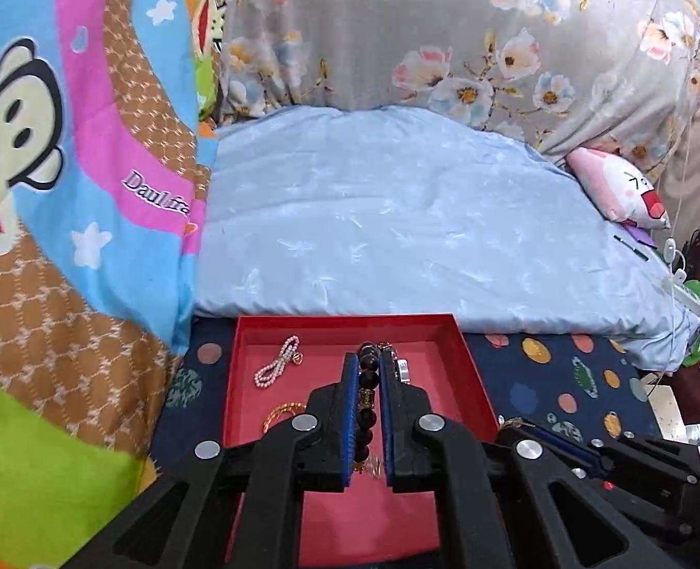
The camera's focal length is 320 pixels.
I want to know how far point 533,204 is from point 489,172.
[A] 538 mm
[B] 161 mm
[C] 294 mm
[D] 88 mm
Answer: [B]
how far away is point 533,204 from the camera in this shot
[A] 422 mm
[B] 1845 mm
[C] 690 mm
[D] 1129 mm
Answer: [C]
Can you estimate how far point 454,334 is from point 540,138?
[A] 1802 mm
[B] 1021 mm
[C] 578 mm
[D] 3183 mm
Answer: [B]
What is the distance between the camera and point 459,369?
[A] 73 mm
[B] 700 mm
[C] 330 mm
[D] 155 mm
Answer: [C]
depth check: point 489,172 vs point 347,439, which is farther
[A] point 347,439
[B] point 489,172
Answer: [B]
What is the true 3D distance from point 459,369 to point 515,252?
[A] 524 mm
[B] 153 mm
[C] 284 mm
Answer: [C]
